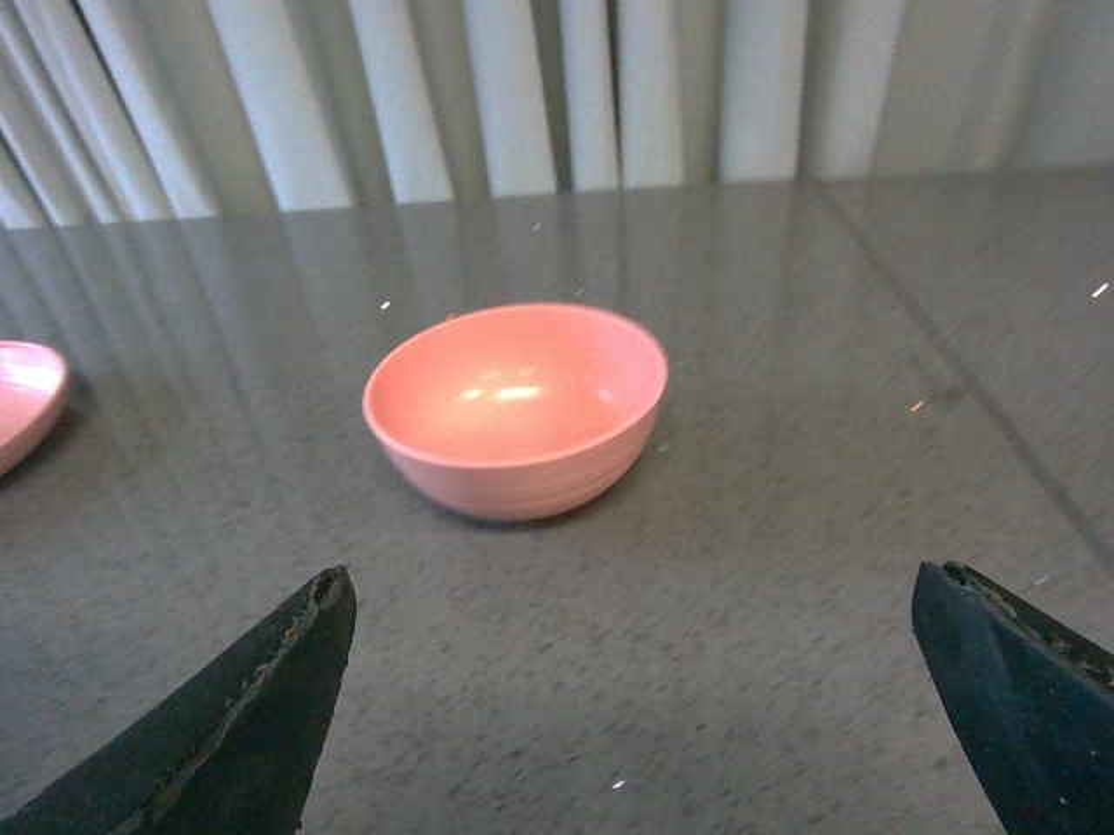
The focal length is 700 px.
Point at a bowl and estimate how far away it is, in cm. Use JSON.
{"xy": [517, 409], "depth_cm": 38.0}
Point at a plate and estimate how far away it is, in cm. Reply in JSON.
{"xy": [21, 399], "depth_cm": 43.7}
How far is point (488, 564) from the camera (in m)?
0.297
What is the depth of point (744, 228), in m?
0.575
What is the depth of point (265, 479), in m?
0.359
